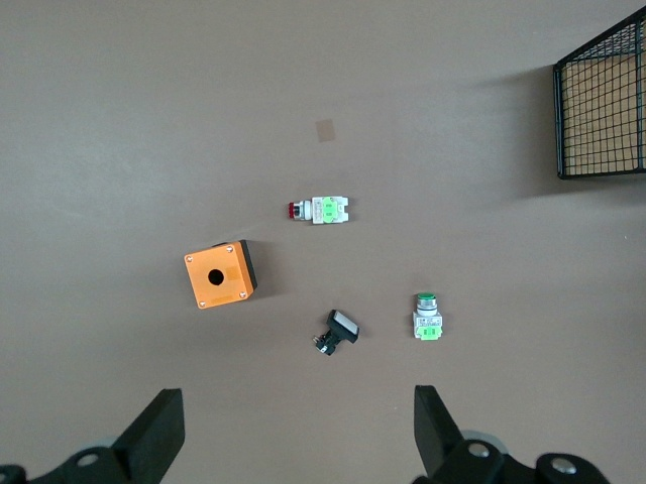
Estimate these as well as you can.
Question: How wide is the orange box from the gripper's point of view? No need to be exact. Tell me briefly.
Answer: Close to 8 cm.

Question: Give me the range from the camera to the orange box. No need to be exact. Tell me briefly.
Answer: About 52 cm.

